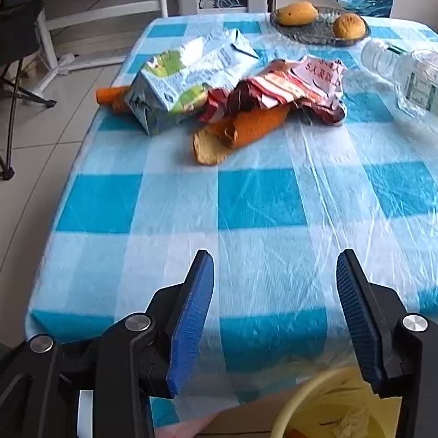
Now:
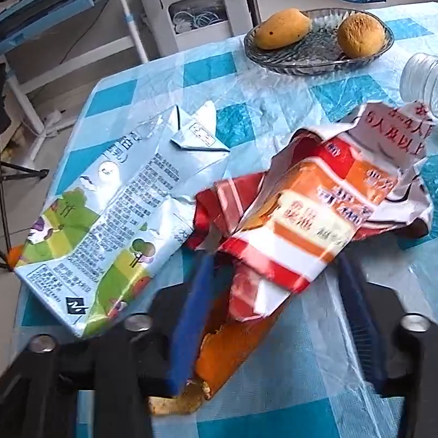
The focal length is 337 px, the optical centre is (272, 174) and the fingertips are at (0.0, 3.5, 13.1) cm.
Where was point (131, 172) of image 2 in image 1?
[207, 52]
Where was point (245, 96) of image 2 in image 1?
[265, 46]
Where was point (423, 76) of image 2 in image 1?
[374, 50]
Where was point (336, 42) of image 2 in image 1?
[332, 30]
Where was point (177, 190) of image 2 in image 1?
[228, 69]
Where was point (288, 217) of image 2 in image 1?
[272, 79]
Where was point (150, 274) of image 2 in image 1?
[207, 100]
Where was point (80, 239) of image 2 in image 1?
[173, 74]
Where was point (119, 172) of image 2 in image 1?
[202, 49]
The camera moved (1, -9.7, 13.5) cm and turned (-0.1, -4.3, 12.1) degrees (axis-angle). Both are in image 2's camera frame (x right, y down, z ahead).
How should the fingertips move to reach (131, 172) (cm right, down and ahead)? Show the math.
Same point in image 1: (207, 52)
Lens distortion: too large to triangulate
Depth by eye ~ 15.6 cm
Right of the camera ~ -7.0 cm
Down from the camera ~ -0.1 cm
From the fingertips = (right, down, depth) - fingertips = (-7.0, -0.1, 15.6) - (0.0, 3.5, 13.1) = (-7.0, -3.6, 2.5) cm
Would the fingertips close on that exact spot? no
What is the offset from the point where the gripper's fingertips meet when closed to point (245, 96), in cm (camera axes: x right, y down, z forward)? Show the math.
Same point in image 1: (265, 46)
Lens distortion: too large to triangulate
Depth by eye ~ 27.8 cm
Right of the camera = (x - centre x) * depth / focal length = (245 - 272) * 27.8 / 337 = -2.2 cm
Down from the camera = (y - centre y) * depth / focal length = (96 - 174) * 27.8 / 337 = -6.4 cm
From the fingertips = (right, down, depth) - fingertips = (-2.2, -6.4, 27.8) - (0.0, 3.5, 13.1) = (-2.2, -9.9, 14.7) cm
Would the fingertips close on that exact spot? no
